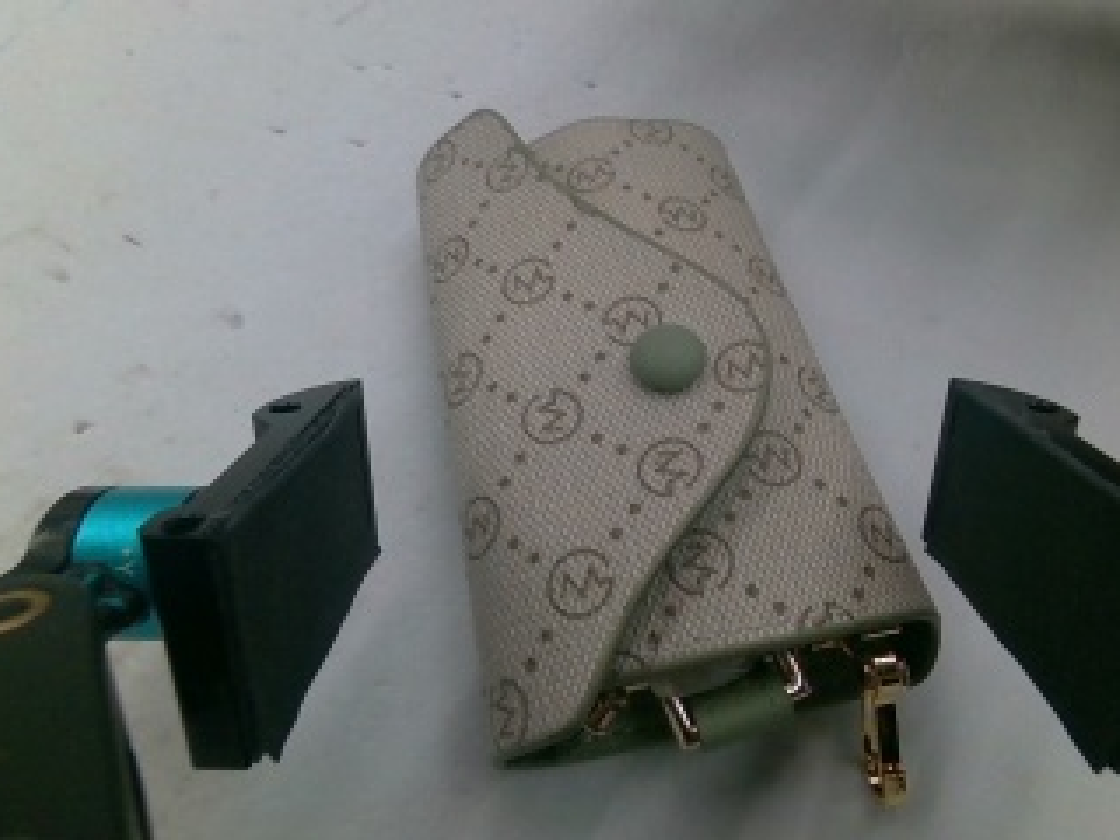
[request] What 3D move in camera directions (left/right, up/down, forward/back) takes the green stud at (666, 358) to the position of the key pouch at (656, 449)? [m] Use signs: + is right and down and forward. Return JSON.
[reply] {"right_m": -0.002, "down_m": 0.012, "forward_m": -0.005}
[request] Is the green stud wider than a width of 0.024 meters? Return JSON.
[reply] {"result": false}
